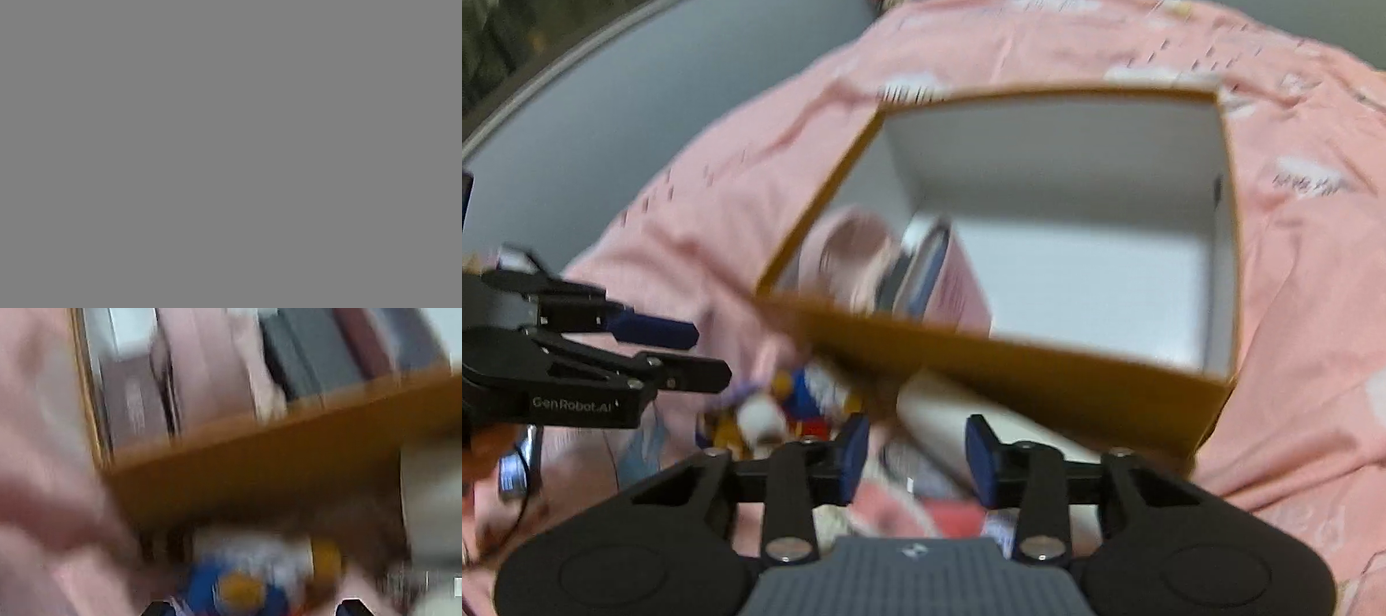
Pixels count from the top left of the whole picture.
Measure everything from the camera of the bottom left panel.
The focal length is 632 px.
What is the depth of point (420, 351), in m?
0.236
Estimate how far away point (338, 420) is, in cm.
22.3
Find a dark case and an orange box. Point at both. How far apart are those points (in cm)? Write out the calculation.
Dark case: pixel (307, 347), depth ≈ 26.0 cm
Orange box: pixel (340, 446), depth ≈ 24.7 cm
Gap in the image plane ≈ 4.4 cm
Depth gap = 26.0 − 24.7 = 1.3 cm
Total distance = √(gap in the image plane² + depth gap²) = √(4.4² + 1.3²) = 4.6 cm
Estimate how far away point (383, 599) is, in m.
0.270
